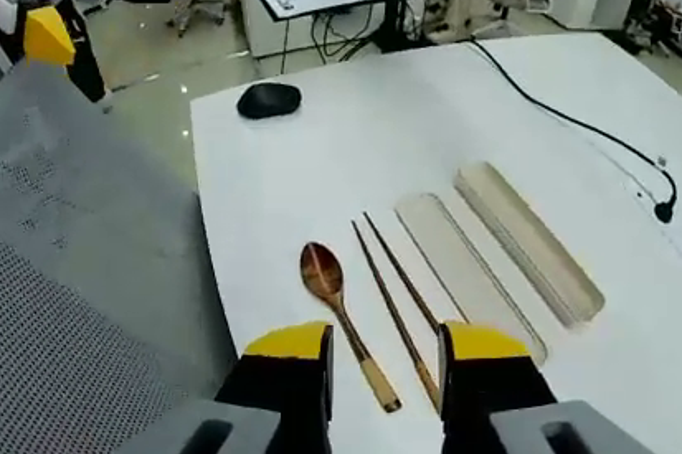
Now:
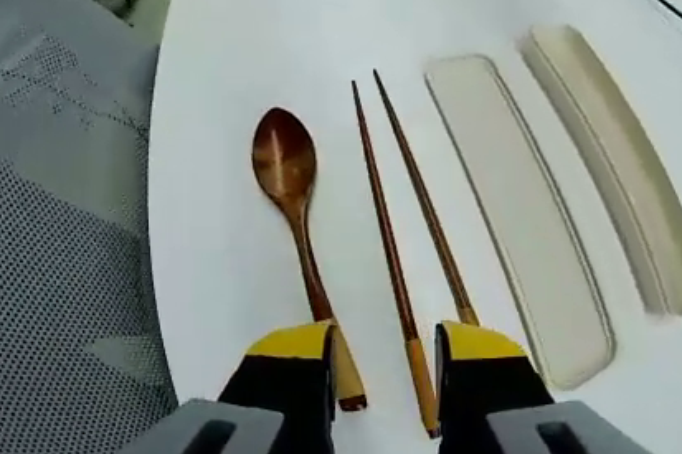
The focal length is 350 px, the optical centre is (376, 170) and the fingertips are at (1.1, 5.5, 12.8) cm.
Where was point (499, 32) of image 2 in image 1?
[439, 170]
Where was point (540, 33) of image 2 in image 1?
[466, 171]
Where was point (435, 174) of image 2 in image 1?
[412, 269]
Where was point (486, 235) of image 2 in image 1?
[449, 301]
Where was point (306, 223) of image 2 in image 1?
[343, 308]
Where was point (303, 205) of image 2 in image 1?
[339, 297]
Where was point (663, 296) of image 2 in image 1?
[571, 314]
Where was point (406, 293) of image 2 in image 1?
[409, 336]
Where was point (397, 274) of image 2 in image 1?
[402, 327]
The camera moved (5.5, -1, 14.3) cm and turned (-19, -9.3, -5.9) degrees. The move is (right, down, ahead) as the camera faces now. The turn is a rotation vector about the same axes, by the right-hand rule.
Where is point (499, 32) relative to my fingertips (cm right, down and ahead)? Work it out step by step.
Same point in image 1: (439, 170)
Lens distortion: too large to triangulate
Estimated depth ≈ 27.0 cm
Right of the camera ≈ 10.5 cm
Down from the camera ≈ -11.8 cm
From the fingertips = (right, down, depth) - fingertips = (10.5, -11.8, 27.0) - (1.1, 5.5, 12.8) = (9.4, -17.3, 14.2) cm
Between the fingers? no
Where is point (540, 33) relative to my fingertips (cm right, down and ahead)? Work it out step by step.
Same point in image 1: (466, 171)
Lens distortion: too large to triangulate
Estimated depth ≈ 25.0 cm
Right of the camera ≈ 13.5 cm
Down from the camera ≈ -11.3 cm
From the fingertips = (right, down, depth) - fingertips = (13.5, -11.3, 25.0) - (1.1, 5.5, 12.8) = (12.4, -16.8, 12.2) cm
Between the fingers? no
